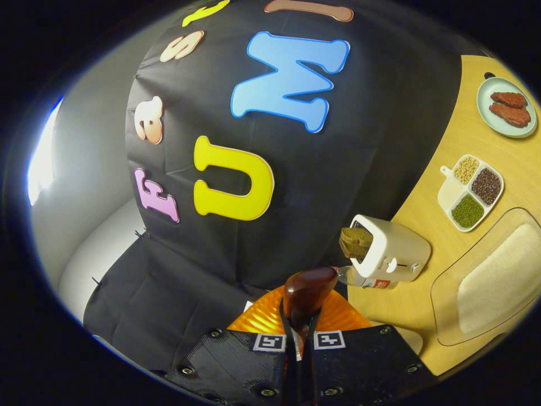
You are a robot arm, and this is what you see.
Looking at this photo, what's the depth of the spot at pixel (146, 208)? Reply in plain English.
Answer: 81.2 centimeters or so.
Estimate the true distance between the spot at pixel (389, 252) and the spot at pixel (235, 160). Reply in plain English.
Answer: They're about 50.4 centimeters apart.
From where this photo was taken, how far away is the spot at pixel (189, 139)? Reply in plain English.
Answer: Its depth is about 55.9 centimeters.
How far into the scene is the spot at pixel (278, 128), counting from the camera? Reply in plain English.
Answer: It's about 46.5 centimeters away.
